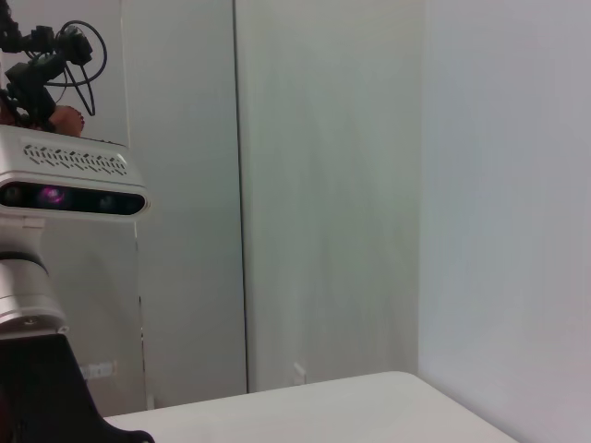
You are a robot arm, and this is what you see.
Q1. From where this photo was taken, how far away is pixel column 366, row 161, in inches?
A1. 47.8 in

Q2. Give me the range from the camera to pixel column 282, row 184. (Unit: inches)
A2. 65.0 in

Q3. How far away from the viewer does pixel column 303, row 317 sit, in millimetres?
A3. 1586 mm

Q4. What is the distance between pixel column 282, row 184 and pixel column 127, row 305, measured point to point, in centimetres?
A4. 77.9 cm

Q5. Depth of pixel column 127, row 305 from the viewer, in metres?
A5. 2.002 m

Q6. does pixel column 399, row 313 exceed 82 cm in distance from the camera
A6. yep

